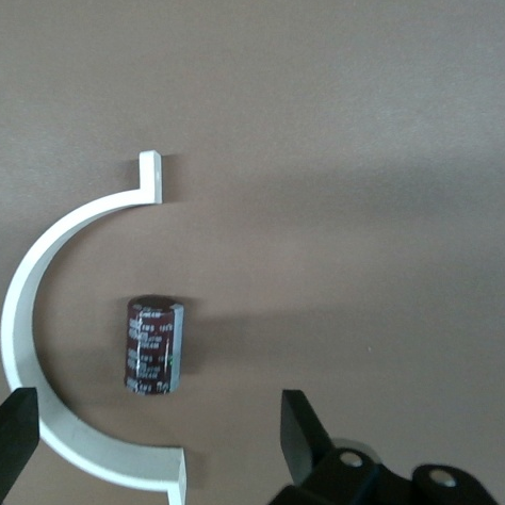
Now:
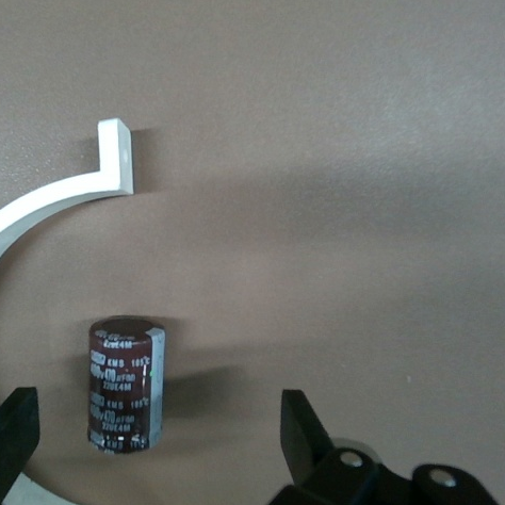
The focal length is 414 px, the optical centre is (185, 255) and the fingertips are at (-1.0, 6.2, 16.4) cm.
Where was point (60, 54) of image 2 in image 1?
[109, 97]
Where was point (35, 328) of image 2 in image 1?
[85, 303]
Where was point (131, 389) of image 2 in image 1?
[159, 348]
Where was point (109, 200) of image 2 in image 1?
[143, 208]
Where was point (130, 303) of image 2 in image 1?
[157, 284]
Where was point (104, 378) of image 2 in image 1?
[139, 339]
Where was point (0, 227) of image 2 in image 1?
[62, 231]
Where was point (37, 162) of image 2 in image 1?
[90, 177]
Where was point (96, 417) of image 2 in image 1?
[132, 367]
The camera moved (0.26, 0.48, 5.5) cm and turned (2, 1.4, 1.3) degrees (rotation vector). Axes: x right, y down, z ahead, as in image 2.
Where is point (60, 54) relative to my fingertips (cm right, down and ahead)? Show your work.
Match in image 1: (109, 97)
Lens distortion: small
With the camera's turn undone = (109, 97) rotated by (-2, -1.4, -1.3) degrees = (96, 114)
Disparity in y = 114 - 54 = 60 px
Pixels from centre = 114 - 255 = -141 px
Depth = (focal length * move down - pixels from centre * move ahead) / disparity = (414 * 0.48 - (-141) * 5.5) / 60 = (198.72 - (-775.5)) / 60 = 974.22 / 60 = 16.2 cm
Right of the camera = (x - centre x) * depth / focal length = (60 - 185) * 16.2 / 414 = -4.9 cm
Down from the camera = (y - centre y) * depth / focal length = (54 - 255) * 16.2 / 414 = -7.9 cm
Offset = (right, down, depth) - fingertips = (-4.9, -7.9, 16.2) - (-1.0, 6.2, 16.4) = (-3.9, -14.1, -0.2) cm
Would closing now pinch that exact spot? no
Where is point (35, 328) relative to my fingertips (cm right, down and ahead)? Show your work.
Match in image 1: (85, 303)
Lens distortion: small
With the camera's turn undone = (85, 303) rotated by (-2, -1.4, -1.3) degrees = (75, 320)
Disparity in x = 75 - 35 = 40 px
Pixels from centre = 75 - 185 = -110 px
Depth = (focal length * move right - pixels from centre * move ahead) / disparity = (414 * 0.26 - (-110) * 5.5) / 40 = (107.64 - (-605)) / 40 = 712.64 / 40 = 17.8 cm
Right of the camera = (x - centre x) * depth / focal length = (35 - 185) * 17.8 / 414 = -6.4 cm
Down from the camera = (y - centre y) * depth / focal length = (328 - 255) * 17.8 / 414 = 3.1 cm
Offset = (right, down, depth) - fingertips = (-6.4, 3.1, 17.8) - (-1.0, 6.2, 16.4) = (-5.4, -3.1, 1.4) cm
Would closing now pinch that exact spot? no
